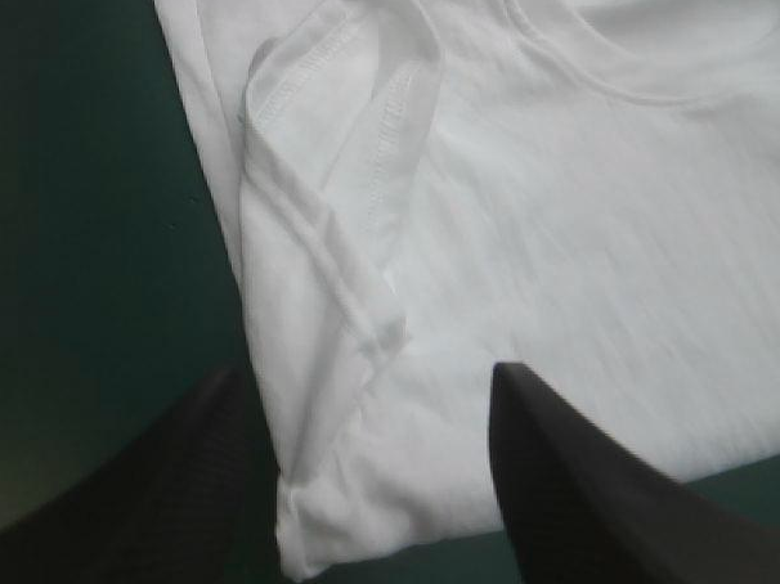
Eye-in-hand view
Input: Which way would a fan aimed from the short sleeve at x=330, y=161 at the curved neckline at x=600, y=70 push the air, right or left as seen by the camera?
Output: Right
Input: Is the list [the curved neckline at x=600, y=70, the short sleeve at x=330, y=161] already sorted by image x from largest to smallest, with x growing rightward?
Output: Yes
Input: If this photo were rotated 180 degrees, which side would the T-shirt at x=536, y=288 be on, left or right?
Output: Left
Input: With x increasing rightward, is the step dx from the T-shirt at x=536, y=288 to the image centre positive?
Output: No
